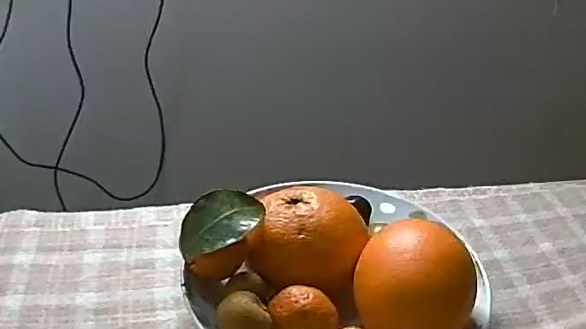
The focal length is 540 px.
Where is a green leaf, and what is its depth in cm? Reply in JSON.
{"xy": [221, 220], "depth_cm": 28.0}
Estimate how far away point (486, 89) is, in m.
0.74
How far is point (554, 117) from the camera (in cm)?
79.2
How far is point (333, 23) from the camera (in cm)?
63.7
